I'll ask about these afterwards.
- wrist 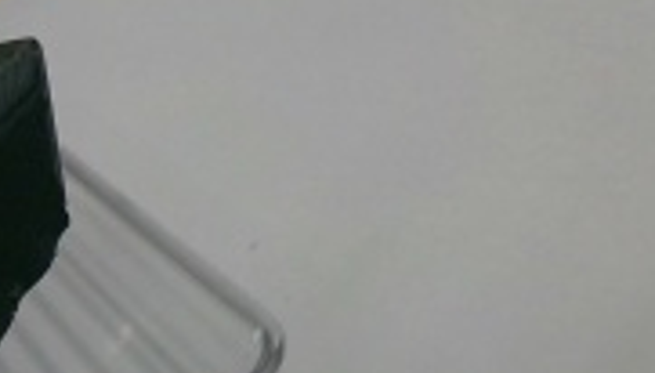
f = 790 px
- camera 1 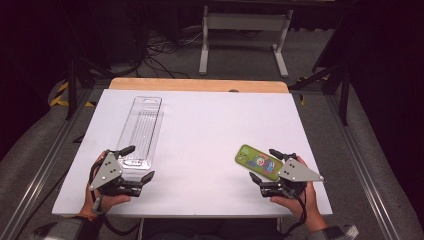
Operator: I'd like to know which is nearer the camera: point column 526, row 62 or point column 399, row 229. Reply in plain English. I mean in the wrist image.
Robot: Looks like point column 399, row 229.
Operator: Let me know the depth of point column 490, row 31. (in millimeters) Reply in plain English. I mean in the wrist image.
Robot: Close to 325 millimetres.
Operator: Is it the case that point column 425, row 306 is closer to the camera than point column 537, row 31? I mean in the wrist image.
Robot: Yes
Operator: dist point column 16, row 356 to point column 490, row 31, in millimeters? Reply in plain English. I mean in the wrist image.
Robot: ~215 millimetres
